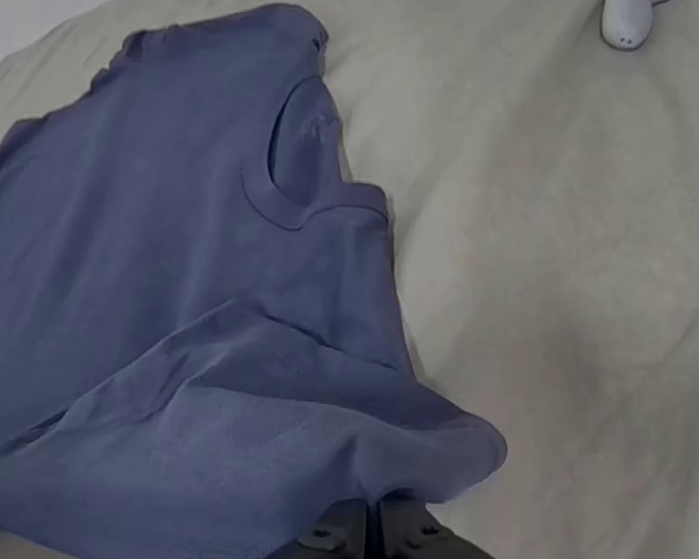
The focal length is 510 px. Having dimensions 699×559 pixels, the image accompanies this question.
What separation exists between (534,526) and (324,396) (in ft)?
0.326

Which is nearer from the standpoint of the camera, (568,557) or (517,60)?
(568,557)

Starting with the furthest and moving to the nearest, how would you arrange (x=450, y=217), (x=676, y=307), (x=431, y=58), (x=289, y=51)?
1. (x=289, y=51)
2. (x=431, y=58)
3. (x=450, y=217)
4. (x=676, y=307)

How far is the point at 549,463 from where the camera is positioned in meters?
0.179

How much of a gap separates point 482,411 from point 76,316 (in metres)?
0.261

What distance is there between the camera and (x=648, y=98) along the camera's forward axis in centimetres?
27.7

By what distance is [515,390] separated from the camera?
200 mm

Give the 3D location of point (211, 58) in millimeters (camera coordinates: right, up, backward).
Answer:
(-139, 219, -464)

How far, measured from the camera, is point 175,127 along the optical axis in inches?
15.80

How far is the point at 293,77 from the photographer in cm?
38.7

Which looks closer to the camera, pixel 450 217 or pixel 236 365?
pixel 236 365

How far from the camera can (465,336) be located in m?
0.220

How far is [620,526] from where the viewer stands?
15.6 centimetres

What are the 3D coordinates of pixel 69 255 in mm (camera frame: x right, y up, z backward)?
(-209, 18, -343)

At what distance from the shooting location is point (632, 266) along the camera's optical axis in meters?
0.216

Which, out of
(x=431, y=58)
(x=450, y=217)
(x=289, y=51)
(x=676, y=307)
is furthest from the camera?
(x=289, y=51)

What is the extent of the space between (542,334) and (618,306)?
0.127 feet

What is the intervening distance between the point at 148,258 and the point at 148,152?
0.401 feet

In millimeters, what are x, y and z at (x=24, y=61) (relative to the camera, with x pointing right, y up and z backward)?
(-644, 424, -812)

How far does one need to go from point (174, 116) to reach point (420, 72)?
21.4cm

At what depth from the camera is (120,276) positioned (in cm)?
31.5

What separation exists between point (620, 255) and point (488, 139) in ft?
0.361

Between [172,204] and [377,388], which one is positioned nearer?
[377,388]
